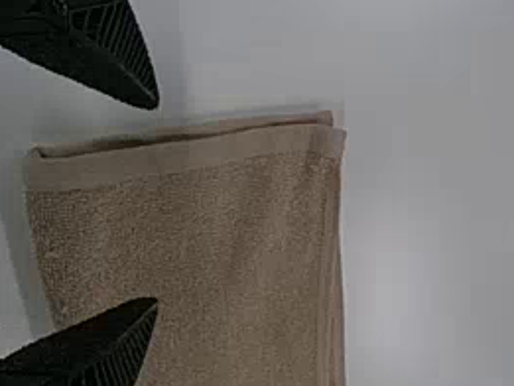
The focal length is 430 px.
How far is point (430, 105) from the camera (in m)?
0.288
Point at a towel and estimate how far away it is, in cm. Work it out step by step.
Location: (219, 255)
Edges: (40, 276), (339, 276)
Size in the image = 339 - 40 = 299 px
Physical size: about 17.2 cm
Distance = focal length * physical size / size in the image = 430 * 17.2 / 299 = 24.7 cm
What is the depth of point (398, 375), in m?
0.359
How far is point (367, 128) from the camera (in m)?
0.271
